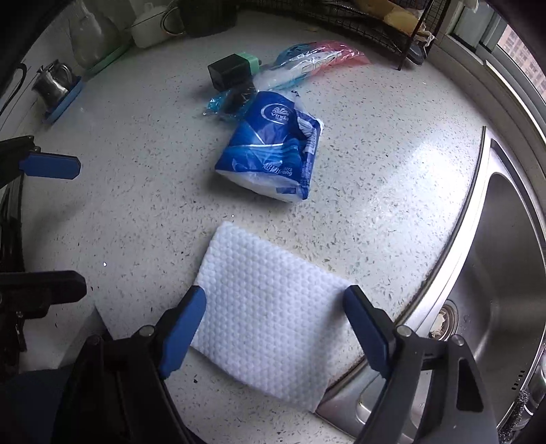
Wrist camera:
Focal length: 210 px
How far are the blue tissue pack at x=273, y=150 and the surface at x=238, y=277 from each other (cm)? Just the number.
7.6
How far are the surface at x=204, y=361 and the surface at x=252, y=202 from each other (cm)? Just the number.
10.8
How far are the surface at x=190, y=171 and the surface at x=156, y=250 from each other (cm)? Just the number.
6.0
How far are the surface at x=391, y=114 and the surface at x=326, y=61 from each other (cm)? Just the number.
7.8
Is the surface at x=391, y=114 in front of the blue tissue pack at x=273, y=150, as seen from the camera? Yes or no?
No.
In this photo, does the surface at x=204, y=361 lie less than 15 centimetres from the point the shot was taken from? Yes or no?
Yes.
